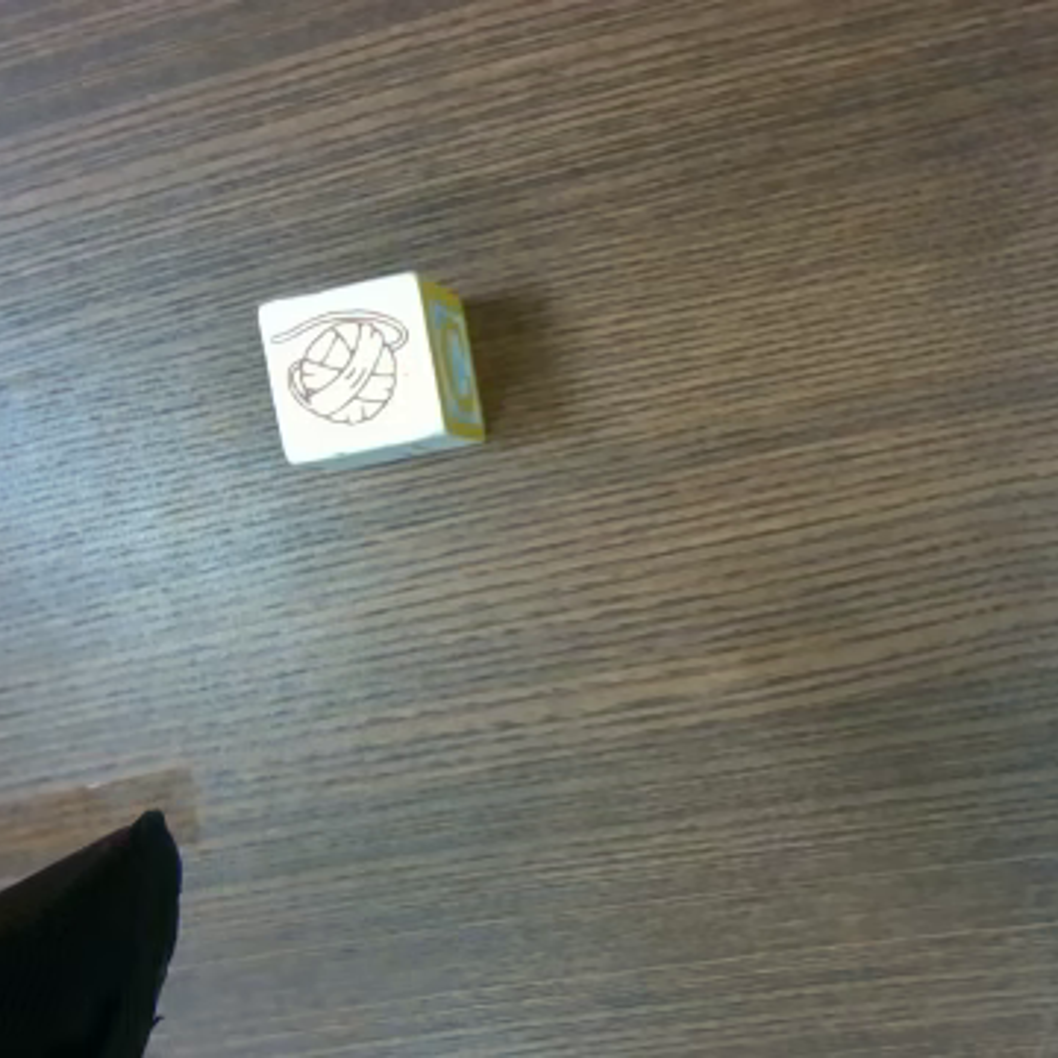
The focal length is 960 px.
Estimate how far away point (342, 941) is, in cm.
20.5
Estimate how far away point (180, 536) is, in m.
0.20
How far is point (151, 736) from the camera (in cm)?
20.7
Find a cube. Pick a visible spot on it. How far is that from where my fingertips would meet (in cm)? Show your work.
Where the fingertips would meet: pixel (635, 876), depth ≈ 9.5 cm
Cube: pixel (368, 339), depth ≈ 16.8 cm
Ahead = object depth − fingertip depth = 16.8 − 9.5 = 7.3 cm
Right of the fingertips ≈ -4.7 cm
Down from the fingertips ≈ -6.8 cm
Total distance = √(ahead² + right² + down²) = √(7.3² + (-4.7)² + (-6.8)²) = 11.0 cm
